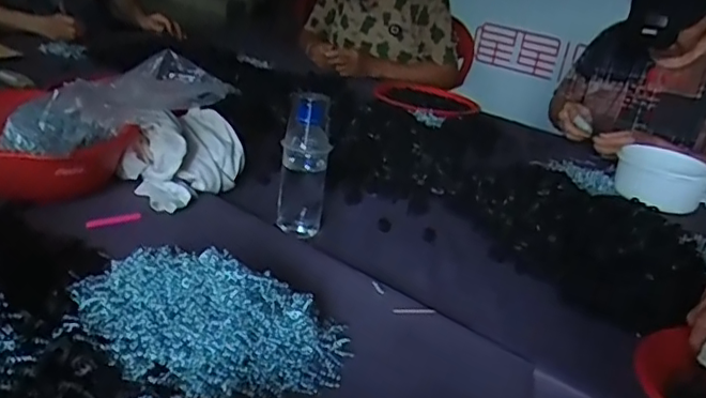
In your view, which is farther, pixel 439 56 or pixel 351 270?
pixel 439 56

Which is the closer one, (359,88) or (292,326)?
(292,326)

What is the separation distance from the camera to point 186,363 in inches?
19.70

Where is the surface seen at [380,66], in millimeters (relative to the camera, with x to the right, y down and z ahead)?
(81, -393, 1820)

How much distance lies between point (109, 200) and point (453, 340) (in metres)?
0.478

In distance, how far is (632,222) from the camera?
0.933 m

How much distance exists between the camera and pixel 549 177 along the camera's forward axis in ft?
3.362

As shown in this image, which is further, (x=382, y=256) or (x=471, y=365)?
(x=382, y=256)

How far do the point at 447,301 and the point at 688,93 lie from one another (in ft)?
3.044

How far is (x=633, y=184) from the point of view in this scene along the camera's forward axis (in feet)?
3.704

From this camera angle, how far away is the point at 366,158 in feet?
3.510

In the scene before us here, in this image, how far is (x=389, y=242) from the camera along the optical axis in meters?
0.847

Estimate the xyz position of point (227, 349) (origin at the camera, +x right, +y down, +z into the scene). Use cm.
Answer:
(-10.6, 12.7, 51.8)

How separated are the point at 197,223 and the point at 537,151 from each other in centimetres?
85.2

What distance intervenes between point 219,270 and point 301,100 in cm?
29.8

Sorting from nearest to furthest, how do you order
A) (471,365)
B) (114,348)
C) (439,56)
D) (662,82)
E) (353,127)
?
1. (114,348)
2. (471,365)
3. (353,127)
4. (662,82)
5. (439,56)

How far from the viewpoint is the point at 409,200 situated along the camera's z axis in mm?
983

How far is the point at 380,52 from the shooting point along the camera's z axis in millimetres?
1839

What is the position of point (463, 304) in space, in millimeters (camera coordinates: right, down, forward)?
(132, 125, 727)

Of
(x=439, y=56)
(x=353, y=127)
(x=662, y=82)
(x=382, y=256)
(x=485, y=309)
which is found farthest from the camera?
(x=439, y=56)

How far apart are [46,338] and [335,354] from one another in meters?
0.245

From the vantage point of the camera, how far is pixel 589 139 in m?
1.361

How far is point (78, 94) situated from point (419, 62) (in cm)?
131.8
